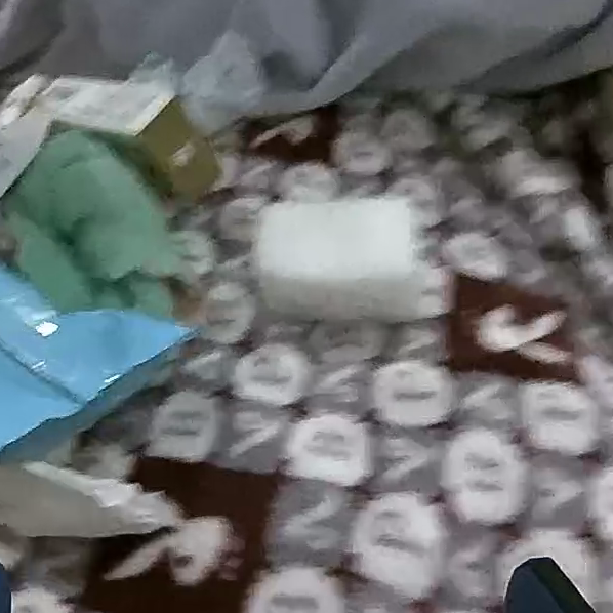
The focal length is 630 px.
The white foam block at 338,258 is the target. Which way does the green cloth at 88,227 have to move in the image to reach it, right or left?
Answer: right
If the fingers spread to 4 cm, is the white foam block at 338,258 too wide for them?
Answer: yes
Moving the blue packet toward the white foam block at 338,258: is that a move to the left or to the right in this view?
Answer: right
To land on the green cloth at 88,227, should the blue packet move up or down on screen?
Answer: up
As seen in the frame, should the white foam block at 338,258 be carried up or down to reach the blue packet?
Answer: down
